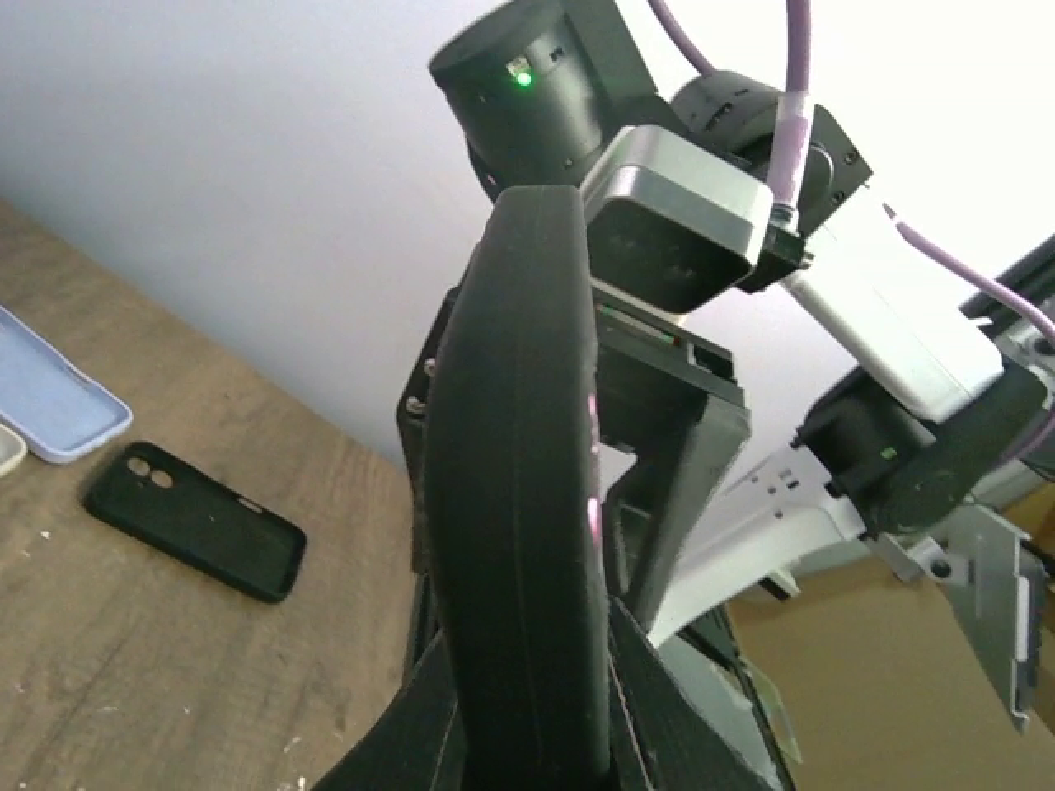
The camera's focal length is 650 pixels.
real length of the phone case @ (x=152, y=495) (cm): 15.2
